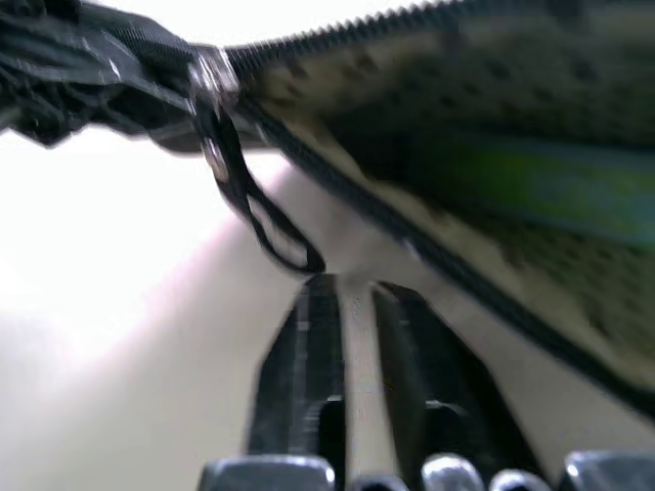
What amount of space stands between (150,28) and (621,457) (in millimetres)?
127

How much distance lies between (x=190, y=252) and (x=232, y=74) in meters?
0.101

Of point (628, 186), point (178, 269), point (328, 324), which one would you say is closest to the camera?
point (328, 324)

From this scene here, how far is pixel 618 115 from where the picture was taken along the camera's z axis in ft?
0.326

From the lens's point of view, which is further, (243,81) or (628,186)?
(628,186)

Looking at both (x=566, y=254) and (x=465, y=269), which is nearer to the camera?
(x=465, y=269)

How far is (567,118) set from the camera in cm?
10.5

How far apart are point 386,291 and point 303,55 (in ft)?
0.155

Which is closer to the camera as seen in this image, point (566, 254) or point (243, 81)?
point (243, 81)

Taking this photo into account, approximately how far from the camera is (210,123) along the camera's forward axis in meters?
0.078

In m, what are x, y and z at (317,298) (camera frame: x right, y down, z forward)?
(-0.001, 0.010, 0.079)

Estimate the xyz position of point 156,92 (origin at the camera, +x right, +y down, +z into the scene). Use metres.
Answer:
(-0.042, -0.038, 0.100)

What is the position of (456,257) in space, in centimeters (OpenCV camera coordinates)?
(2.4, 0.2, 7.3)

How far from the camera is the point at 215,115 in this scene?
0.253 feet

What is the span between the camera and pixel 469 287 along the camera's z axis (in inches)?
2.88

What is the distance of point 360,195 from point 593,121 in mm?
75

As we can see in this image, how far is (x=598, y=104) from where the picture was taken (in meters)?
0.097

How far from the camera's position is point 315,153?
0.233ft

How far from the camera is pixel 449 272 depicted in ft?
0.241

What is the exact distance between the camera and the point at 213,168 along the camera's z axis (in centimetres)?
8.6

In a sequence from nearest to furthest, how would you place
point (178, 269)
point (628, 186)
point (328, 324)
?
point (328, 324) → point (628, 186) → point (178, 269)

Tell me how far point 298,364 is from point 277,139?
0.130 feet

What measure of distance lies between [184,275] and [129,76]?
7.7 cm
